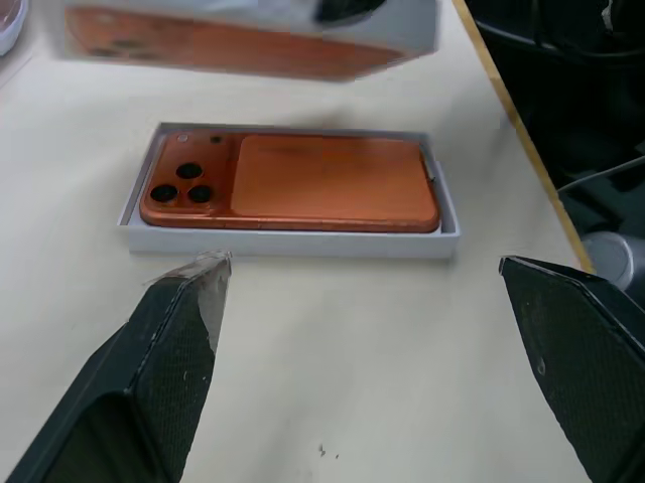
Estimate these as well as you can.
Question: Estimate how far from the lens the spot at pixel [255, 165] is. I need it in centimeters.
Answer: About 22.5 cm.

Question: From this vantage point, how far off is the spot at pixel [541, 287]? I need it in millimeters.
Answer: About 84 mm.

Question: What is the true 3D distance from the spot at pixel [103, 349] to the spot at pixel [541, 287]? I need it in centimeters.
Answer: About 8.5 cm.

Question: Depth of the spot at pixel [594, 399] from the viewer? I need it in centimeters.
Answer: About 6.8 cm.

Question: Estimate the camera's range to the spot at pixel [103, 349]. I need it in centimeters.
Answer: About 6.1 cm.

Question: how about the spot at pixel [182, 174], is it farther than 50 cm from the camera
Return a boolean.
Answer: False

